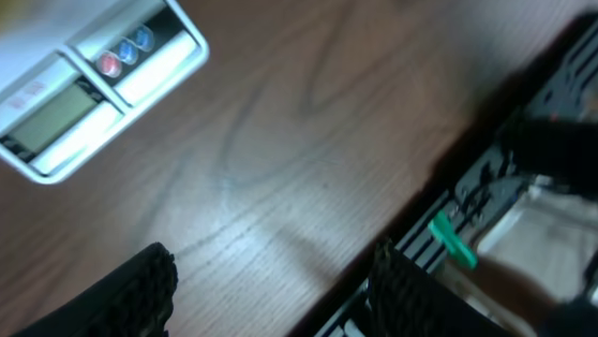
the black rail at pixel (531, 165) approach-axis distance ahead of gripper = 23.1 centimeters
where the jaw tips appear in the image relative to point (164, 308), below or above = Above
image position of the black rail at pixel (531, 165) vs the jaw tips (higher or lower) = Higher
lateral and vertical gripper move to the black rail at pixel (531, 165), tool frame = Right: 25.6 centimeters; down: 9.9 centimeters
